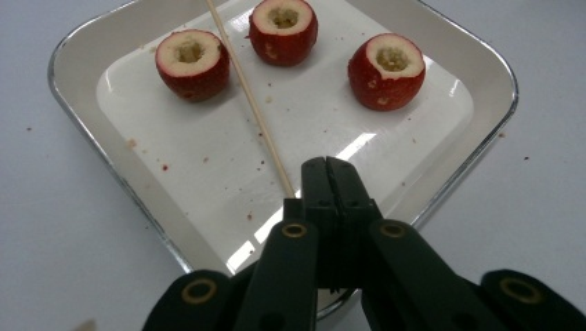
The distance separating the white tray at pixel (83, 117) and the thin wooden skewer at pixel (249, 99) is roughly 63 mm.
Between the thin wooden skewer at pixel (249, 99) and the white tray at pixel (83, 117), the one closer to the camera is the white tray.
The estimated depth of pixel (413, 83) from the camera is 118 mm.
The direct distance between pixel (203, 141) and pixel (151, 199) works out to 31 mm.
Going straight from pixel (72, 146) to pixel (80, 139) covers 4 mm.
